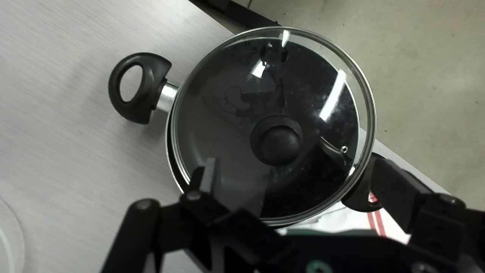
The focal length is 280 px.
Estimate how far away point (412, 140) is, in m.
1.485
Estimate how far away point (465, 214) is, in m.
0.111
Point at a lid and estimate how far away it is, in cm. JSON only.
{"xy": [273, 105], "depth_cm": 33.6}
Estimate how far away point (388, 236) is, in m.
0.502
